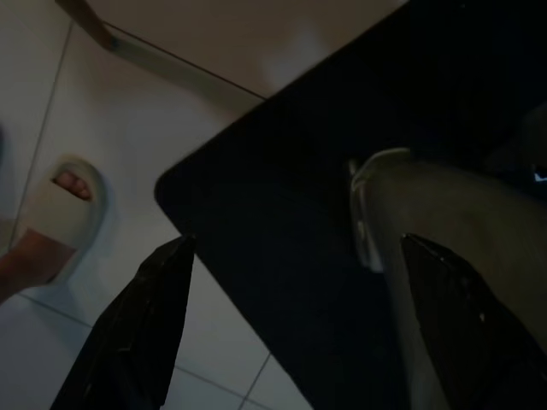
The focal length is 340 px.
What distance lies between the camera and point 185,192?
61.6 cm

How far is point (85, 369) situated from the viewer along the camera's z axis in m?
0.062

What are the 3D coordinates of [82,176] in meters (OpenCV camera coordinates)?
(-0.340, -0.056, 0.601)

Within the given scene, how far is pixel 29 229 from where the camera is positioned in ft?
1.991

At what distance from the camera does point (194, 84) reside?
0.586 metres

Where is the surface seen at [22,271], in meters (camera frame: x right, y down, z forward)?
(-0.447, 0.113, 0.600)

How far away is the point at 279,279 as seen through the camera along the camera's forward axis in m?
0.657

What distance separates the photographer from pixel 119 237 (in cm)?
63.6

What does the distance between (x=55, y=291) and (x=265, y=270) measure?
1.353ft

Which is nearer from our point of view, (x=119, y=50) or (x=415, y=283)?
(x=415, y=283)

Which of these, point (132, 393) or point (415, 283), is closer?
point (132, 393)

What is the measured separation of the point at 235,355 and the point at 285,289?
0.184 metres

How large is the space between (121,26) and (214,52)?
160 mm

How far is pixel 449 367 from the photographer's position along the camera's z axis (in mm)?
82

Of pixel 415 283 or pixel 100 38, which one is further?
pixel 100 38

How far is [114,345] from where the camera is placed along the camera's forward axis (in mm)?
66

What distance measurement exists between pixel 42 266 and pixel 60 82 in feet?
1.091

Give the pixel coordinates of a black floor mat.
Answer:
[283, 196]
